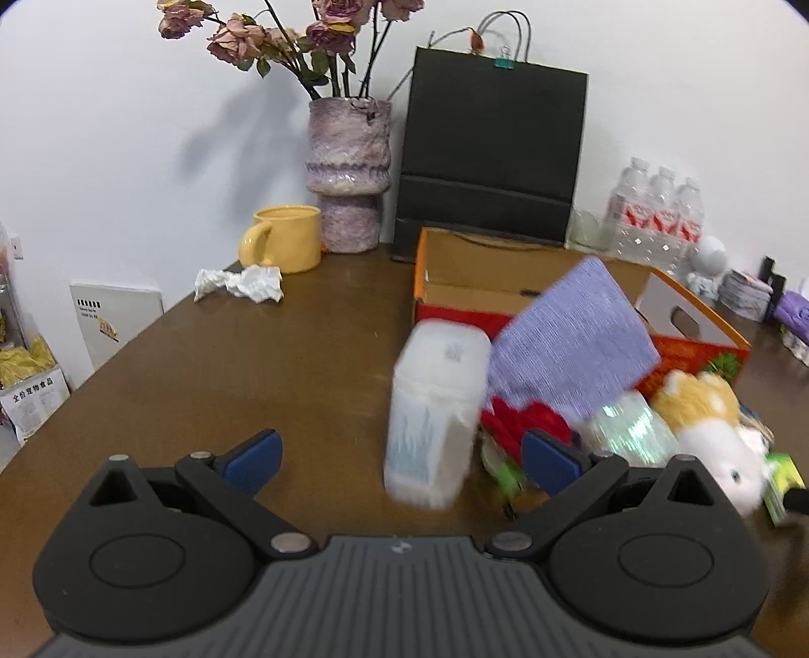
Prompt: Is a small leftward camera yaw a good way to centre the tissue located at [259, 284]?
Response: yes

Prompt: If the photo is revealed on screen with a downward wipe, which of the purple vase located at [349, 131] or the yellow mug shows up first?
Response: the purple vase

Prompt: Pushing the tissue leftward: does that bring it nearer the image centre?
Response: no

